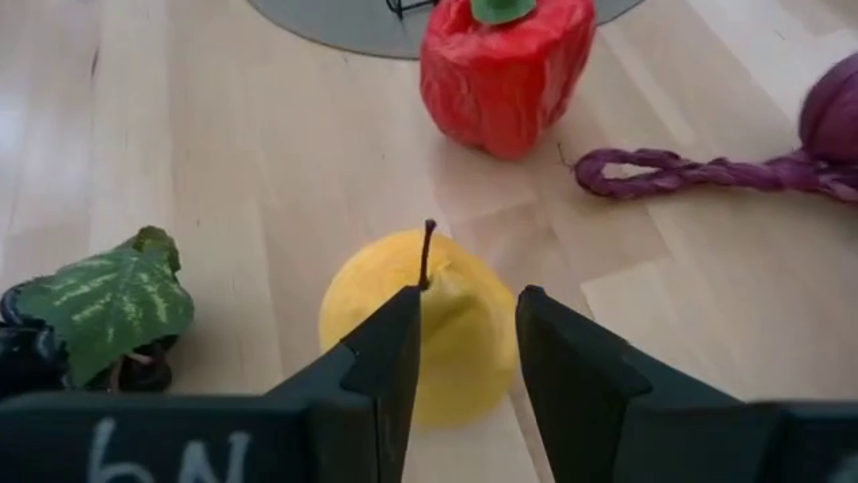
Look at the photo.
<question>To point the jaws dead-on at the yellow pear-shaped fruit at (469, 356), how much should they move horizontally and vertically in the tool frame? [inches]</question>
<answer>0.1 in to the right, then 0.8 in down.</answer>
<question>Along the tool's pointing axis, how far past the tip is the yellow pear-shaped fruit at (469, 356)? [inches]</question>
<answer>Around 0.5 in.</answer>
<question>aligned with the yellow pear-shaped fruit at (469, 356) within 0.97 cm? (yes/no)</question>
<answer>No.</answer>
